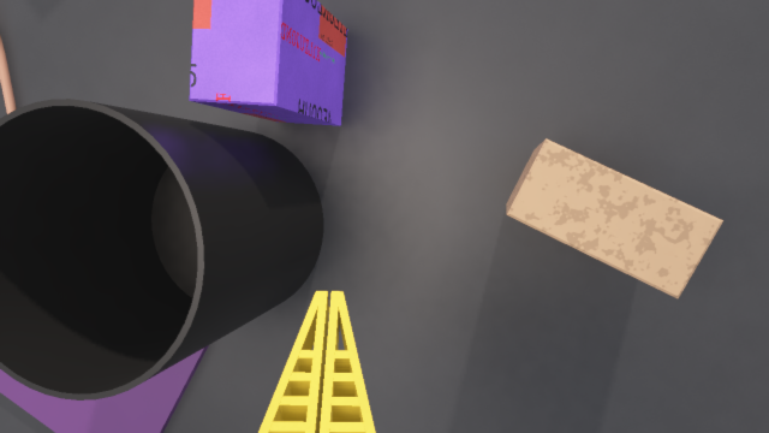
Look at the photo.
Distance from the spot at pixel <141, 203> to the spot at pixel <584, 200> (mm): 211 mm
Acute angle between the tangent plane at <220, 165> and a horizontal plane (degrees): 90°
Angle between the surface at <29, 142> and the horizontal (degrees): 90°
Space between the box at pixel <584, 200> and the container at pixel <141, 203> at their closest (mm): 87 mm
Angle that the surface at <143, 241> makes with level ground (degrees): 90°
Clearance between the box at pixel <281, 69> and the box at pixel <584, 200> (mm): 86 mm
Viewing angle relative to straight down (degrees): 13°
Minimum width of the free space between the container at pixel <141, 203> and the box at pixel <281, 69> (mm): 8 mm
